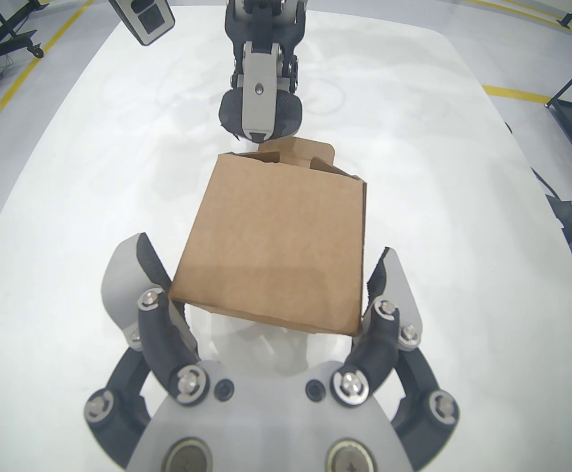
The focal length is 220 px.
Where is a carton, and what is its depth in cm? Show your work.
Pixel: (275, 246)
Edges: (197, 214), (362, 247)
Span in pixels = sqrt((362 - 197)^2 + (247 - 214)^2) = 168 px
Actual span: about 7.9 cm
Distance = focal length * actual span / span in pixels = 220 * 7.9 / 168 = 10.3 cm
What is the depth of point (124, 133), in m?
0.228
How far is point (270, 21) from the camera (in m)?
0.110
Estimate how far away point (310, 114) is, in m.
0.250
